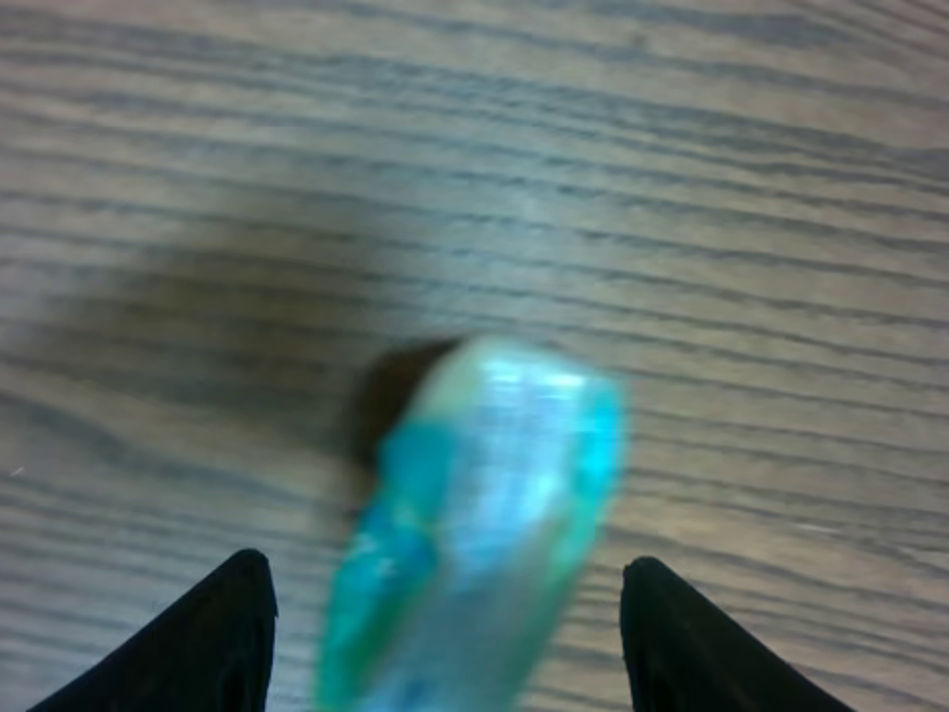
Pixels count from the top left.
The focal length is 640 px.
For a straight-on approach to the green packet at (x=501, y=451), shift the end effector 0.8cm to the right and 0.1cm up.
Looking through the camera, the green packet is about 12.7cm away.
